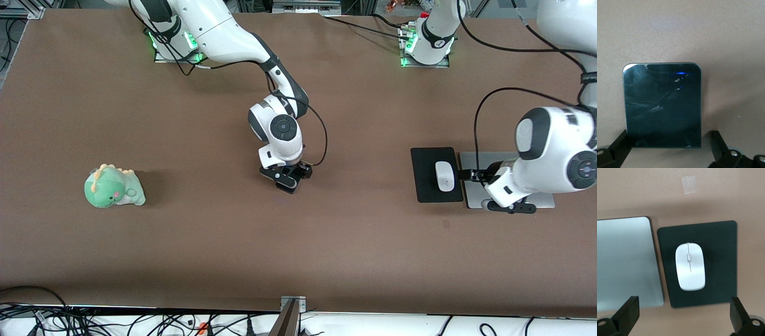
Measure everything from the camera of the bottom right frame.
In the wrist camera image, what side-to-side and up-down translation aligns the tool tip with the closed silver laptop seen at (609, 260) in m? Digits only. Count right and up as positive. -0.163, 0.011
What is the separation between the fingertips and the white mouse seen at (690, 266) in m? Digits only. 0.162
